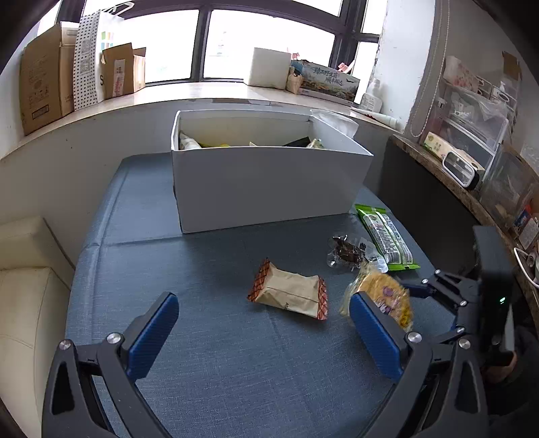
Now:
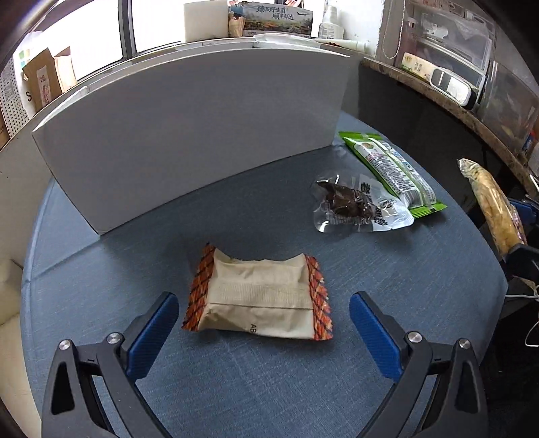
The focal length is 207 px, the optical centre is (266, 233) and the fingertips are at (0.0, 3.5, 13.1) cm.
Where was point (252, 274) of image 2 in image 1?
[290, 278]
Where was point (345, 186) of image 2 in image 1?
[349, 243]
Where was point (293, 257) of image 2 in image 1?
[312, 276]
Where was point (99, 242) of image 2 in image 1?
[182, 237]
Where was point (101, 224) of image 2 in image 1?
[188, 227]
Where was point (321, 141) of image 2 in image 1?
[342, 208]
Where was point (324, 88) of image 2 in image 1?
[353, 166]
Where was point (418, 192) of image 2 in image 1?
[399, 254]
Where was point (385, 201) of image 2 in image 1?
[373, 257]
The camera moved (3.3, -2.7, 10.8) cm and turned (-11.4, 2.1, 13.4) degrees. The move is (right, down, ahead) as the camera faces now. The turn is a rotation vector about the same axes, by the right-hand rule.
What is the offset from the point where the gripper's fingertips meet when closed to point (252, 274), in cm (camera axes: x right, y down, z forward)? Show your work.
Match in image 1: (290, 278)
Lens distortion: small
Corrected for the turn = (290, 278) rotated by (11.4, -2.1, -13.4) degrees = (287, 231)
Parallax in y = 231 − 274 = -43 px
Pixels from centre = 231 − 233 = -2 px
Depth = (focal length × move down − pixels from centre × move ahead) / parallax = (207 × (-2.7) − (-2) × 10.8) / (-43) = (-558.9 − (-21.6)) / (-43) = -537.3 / (-43) = 12.5 cm
Right of the camera = (x − centre x) × depth / focal length = (252 − 266) × 12.5 / 207 = -0.8 cm
Down from the camera = (y − centre y) × depth / focal length = (274 − 233) × 12.5 / 207 = 2.5 cm
Offset = (right, down, depth) − fingertips = (-0.8, 2.5, 12.5) − (0.0, 3.5, 13.1) = (-0.8, -1.0, -0.6) cm
If I closed now, would that point be between the fingertips? maybe
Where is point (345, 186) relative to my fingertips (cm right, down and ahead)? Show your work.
Match in image 1: (349, 243)
Lens distortion: small
Corrected for the turn = (349, 243) rotated by (11.4, -2.1, -13.4) degrees = (337, 183)
Parallax in x = 337 − 345 = -8 px, too small to triangulate
Depth ≈ 17.6 cm
Right of the camera ≈ 7.2 cm
Down from the camera ≈ -4.3 cm
Offset = (right, down, depth) − fingertips = (7.2, -4.3, 17.6) − (0.0, 3.5, 13.1) = (7.2, -7.8, 4.5) cm
If I closed now, would that point be between the fingertips? no
